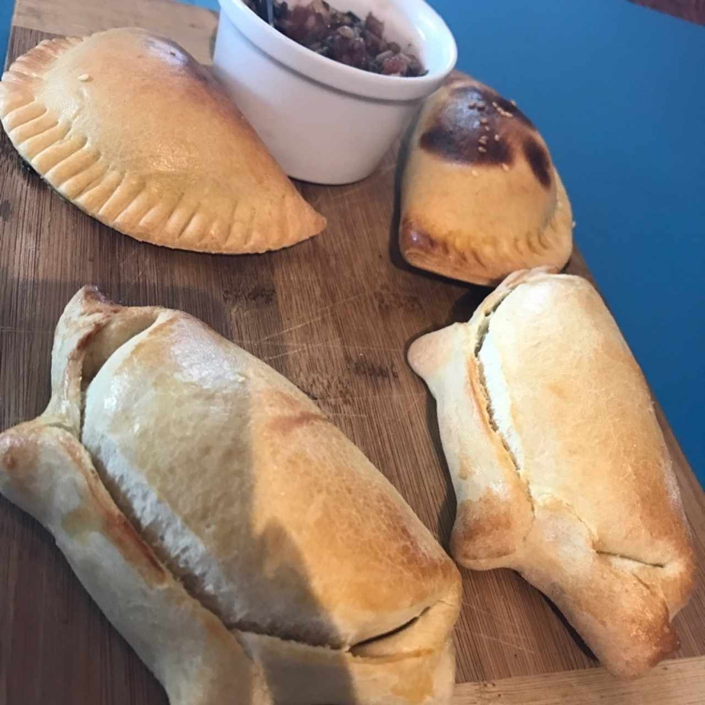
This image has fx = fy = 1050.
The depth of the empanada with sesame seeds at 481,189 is 416 millimeters.
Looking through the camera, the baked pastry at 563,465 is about 341 millimeters away.
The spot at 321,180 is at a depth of 423 millimeters.
